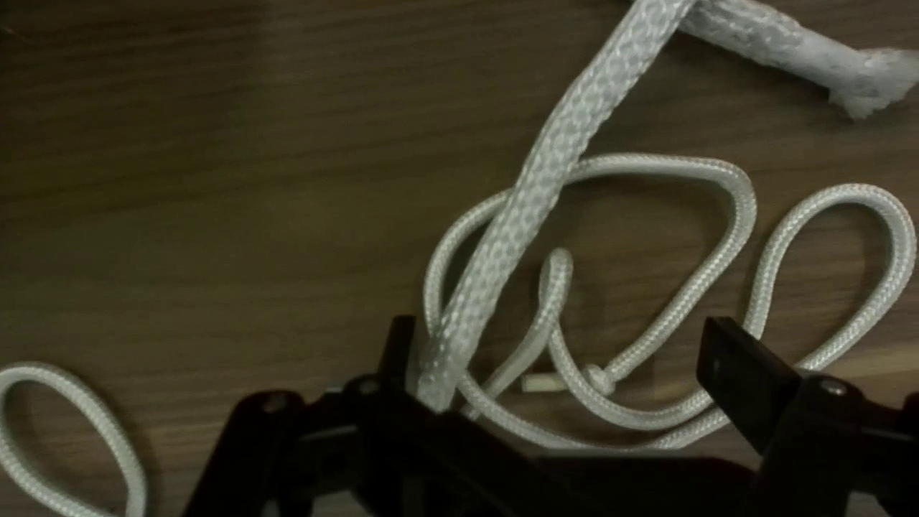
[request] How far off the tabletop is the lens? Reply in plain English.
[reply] It's 17.1 centimetres up.
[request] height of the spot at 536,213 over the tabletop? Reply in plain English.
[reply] Its height is 1.8 centimetres.
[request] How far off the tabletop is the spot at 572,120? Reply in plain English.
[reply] It's 1.8 centimetres up.
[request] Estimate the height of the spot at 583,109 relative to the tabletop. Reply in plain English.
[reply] It's 1.9 centimetres up.
